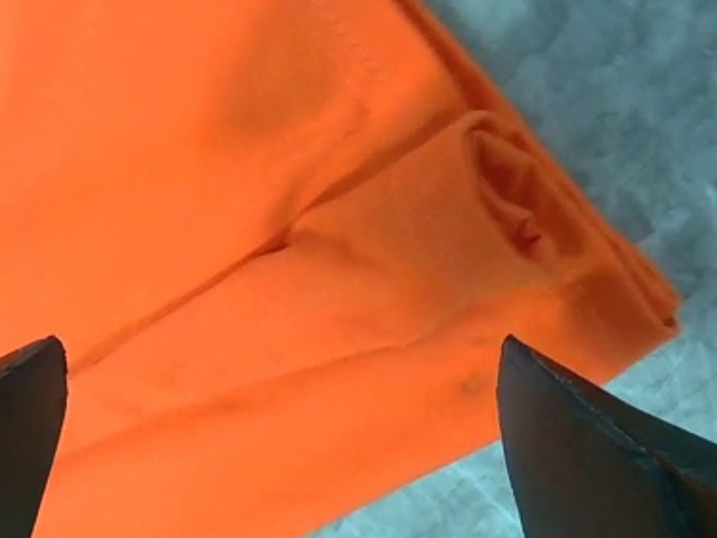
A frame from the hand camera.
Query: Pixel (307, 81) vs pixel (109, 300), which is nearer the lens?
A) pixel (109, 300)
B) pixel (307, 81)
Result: B) pixel (307, 81)
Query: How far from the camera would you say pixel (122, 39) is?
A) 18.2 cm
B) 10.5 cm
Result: A) 18.2 cm
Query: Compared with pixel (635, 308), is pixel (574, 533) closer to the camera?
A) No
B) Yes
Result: B) Yes
